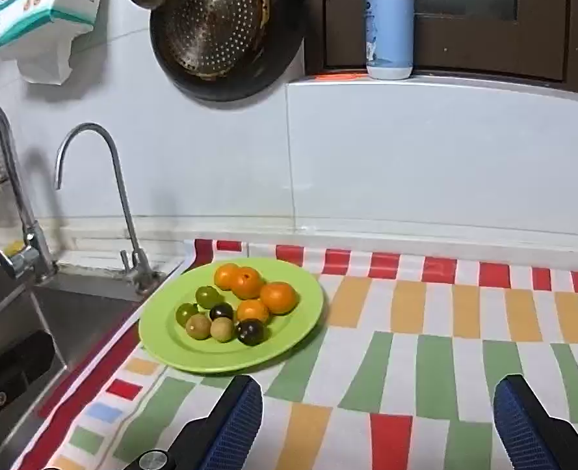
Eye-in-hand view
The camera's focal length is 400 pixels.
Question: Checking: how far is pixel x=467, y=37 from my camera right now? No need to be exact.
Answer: 45 cm from the camera.

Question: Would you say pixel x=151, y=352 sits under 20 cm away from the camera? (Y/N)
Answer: N

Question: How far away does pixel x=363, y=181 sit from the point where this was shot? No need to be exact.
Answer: It's about 51 cm away.

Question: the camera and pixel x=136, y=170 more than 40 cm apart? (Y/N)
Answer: Y

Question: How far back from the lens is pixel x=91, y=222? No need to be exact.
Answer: The camera is 69 cm from pixel x=91, y=222.

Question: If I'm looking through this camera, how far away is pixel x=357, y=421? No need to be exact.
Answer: About 30 cm.

